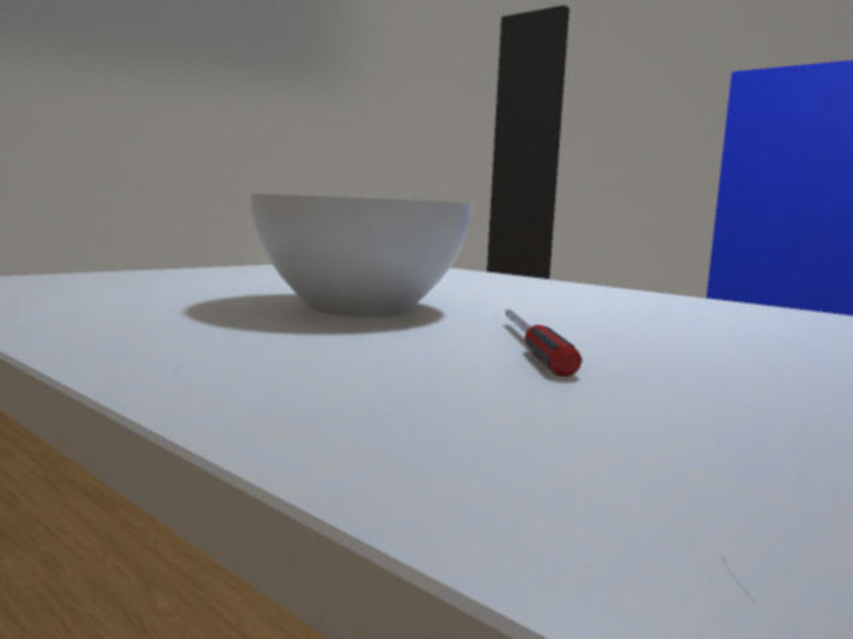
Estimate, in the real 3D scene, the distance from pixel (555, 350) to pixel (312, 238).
approx. 17.7 cm
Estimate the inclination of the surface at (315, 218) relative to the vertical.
approx. 10 degrees
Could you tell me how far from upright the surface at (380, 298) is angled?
approx. 43 degrees
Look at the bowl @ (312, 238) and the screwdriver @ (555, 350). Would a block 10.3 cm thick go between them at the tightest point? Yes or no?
no
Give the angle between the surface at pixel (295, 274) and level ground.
approx. 54 degrees
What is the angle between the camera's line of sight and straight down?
approx. 80 degrees
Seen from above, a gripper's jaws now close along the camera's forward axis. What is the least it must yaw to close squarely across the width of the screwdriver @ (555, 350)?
approx. 86 degrees
